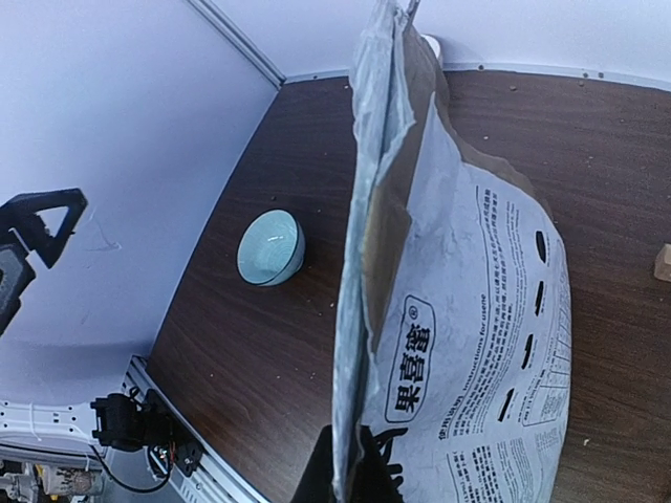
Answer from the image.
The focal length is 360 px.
Which is further off, the point at column 304, row 322 or the point at column 635, row 224?
=> point at column 304, row 322
Which is further off, the point at column 568, row 42 or the point at column 261, row 101?
=> point at column 261, row 101
Which is further off, the point at column 49, row 290 or the point at column 105, row 277?
=> point at column 105, row 277
how far the point at column 80, row 466 from the point at column 49, row 290
Answer in centimetres. Number only.
=> 42.3
Given 100 cm, is the point at column 80, row 466 nearer the camera than that? True or false?
=> True
How far is it from the point at column 304, row 322 over to the point at column 635, row 224 in centimetres? Number only.
=> 43.4
